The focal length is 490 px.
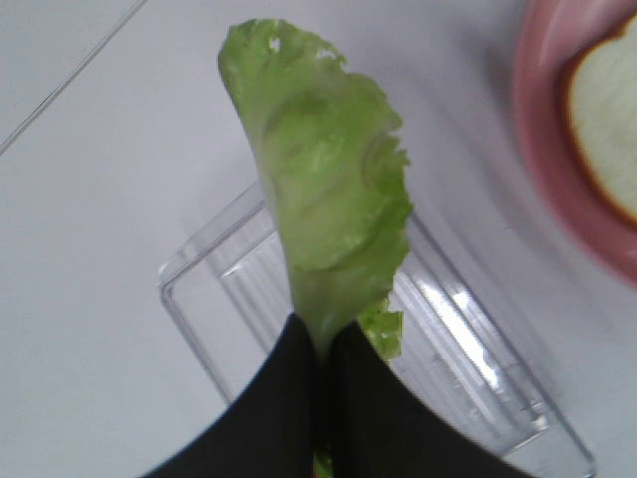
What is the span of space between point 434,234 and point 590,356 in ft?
0.319

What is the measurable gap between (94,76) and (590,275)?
12.61 inches

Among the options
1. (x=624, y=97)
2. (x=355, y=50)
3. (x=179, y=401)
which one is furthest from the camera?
(x=179, y=401)

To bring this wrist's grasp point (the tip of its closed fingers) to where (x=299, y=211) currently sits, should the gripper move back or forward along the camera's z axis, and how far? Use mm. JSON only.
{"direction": "back", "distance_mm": 21}

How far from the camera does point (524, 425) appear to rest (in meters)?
0.260

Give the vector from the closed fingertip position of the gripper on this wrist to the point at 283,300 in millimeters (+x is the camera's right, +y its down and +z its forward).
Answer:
(-20, 18, 175)

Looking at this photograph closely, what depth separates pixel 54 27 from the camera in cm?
33.6

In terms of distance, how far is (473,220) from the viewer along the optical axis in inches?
10.36

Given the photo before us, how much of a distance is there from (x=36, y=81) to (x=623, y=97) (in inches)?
13.91

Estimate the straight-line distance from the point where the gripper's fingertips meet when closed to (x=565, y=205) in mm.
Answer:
163

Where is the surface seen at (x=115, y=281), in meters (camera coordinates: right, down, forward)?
(-0.134, 0.043, 0.330)

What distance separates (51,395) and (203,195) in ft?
0.601

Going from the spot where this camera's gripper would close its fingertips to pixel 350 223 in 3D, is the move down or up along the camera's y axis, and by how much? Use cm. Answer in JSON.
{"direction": "up", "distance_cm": 3.0}

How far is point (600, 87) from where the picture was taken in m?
0.220

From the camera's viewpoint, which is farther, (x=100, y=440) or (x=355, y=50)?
(x=100, y=440)

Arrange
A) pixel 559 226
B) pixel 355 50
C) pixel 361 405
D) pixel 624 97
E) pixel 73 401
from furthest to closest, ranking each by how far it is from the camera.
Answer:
pixel 73 401 → pixel 355 50 → pixel 559 226 → pixel 624 97 → pixel 361 405

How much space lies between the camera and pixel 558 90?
235 millimetres

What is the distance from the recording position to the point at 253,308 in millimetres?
302

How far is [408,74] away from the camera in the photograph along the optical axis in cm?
26.8

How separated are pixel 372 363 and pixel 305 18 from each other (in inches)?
9.44

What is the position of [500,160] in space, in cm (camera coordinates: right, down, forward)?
(9.5, -2.9, 25.7)

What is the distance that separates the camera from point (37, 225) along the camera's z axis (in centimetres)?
34.7

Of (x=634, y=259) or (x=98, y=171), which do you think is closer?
(x=634, y=259)

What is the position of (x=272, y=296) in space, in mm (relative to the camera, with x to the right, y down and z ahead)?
(-27, 48, 298)

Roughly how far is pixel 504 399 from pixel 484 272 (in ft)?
0.223

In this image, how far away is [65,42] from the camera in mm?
334

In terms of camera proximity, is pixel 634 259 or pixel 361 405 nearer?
pixel 361 405
